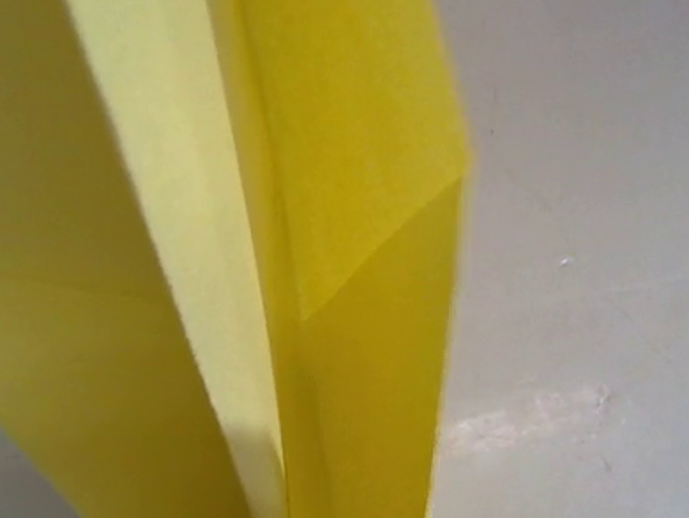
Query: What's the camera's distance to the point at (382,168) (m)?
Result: 0.101 metres
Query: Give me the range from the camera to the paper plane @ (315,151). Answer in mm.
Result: 97 millimetres
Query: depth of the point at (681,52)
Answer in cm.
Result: 11.1 centimetres
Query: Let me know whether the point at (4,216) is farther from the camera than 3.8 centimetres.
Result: yep
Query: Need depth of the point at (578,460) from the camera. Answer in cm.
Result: 11.8 centimetres
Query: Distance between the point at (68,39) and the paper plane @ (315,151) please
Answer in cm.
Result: 3.5 centimetres
